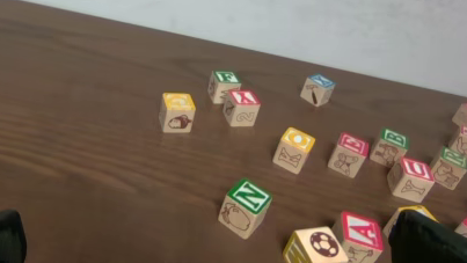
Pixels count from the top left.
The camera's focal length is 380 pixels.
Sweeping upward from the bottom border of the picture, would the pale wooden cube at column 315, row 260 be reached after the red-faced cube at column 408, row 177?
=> no
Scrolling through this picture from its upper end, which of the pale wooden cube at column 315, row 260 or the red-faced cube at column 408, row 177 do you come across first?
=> the red-faced cube
